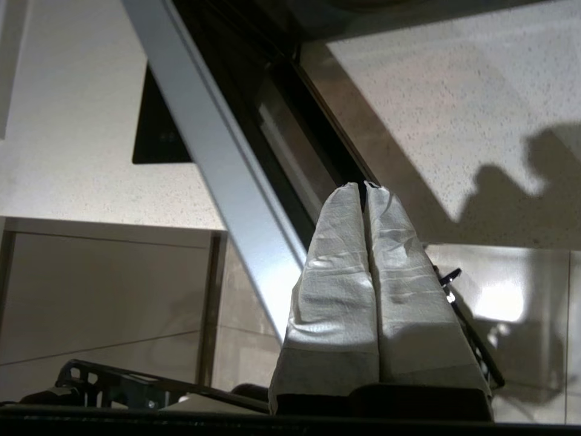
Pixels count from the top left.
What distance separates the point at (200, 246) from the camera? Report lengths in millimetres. 1557 millimetres
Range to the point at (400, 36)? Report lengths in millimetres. 463 millimetres
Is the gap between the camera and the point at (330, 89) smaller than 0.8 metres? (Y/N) Y
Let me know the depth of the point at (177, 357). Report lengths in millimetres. 1472 millimetres
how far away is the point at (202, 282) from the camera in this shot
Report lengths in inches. 62.3 inches
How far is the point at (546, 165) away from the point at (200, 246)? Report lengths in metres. 1.344 metres
